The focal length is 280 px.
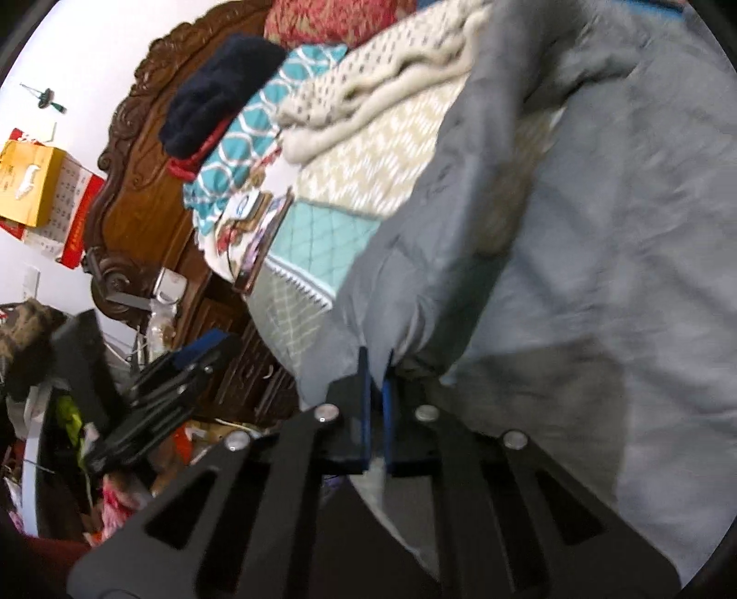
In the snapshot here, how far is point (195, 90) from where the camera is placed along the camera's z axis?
532mm

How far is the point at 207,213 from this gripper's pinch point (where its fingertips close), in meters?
0.700

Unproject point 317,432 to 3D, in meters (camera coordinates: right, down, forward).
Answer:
(-0.015, 0.039, 0.071)

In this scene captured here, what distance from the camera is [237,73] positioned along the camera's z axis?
0.554m

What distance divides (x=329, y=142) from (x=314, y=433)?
414mm

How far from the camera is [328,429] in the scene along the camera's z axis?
0.243 ft

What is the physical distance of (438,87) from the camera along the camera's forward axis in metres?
0.292

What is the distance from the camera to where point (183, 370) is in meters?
0.171

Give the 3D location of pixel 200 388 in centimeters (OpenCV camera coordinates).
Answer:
(-12.9, 7.2, 17.6)

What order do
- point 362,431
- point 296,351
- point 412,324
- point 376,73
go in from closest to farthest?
point 362,431, point 412,324, point 296,351, point 376,73

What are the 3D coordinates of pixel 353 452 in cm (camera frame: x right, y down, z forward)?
(-0.5, 4.3, 6.8)

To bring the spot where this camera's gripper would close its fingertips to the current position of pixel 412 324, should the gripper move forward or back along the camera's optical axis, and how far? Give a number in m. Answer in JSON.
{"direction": "back", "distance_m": 0.028}

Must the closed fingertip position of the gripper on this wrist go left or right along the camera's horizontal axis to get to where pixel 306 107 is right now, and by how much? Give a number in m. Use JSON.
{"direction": "left", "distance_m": 0.110}

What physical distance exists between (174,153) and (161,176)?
208 millimetres

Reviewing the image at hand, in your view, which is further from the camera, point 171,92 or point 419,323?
point 171,92

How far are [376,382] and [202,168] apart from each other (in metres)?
0.778

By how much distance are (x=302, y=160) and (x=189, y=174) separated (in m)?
0.472

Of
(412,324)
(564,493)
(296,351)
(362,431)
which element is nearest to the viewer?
(564,493)

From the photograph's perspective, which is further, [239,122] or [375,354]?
[239,122]

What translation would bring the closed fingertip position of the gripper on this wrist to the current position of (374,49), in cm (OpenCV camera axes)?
(0.2, -38.6, 16.8)

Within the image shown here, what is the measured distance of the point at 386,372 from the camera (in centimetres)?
9.9

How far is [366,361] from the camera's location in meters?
0.105

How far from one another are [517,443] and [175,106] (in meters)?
0.979

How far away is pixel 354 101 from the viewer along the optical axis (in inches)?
13.26

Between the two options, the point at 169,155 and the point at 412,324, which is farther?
the point at 169,155

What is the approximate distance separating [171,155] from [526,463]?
93.8 cm

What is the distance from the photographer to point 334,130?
14.59 inches
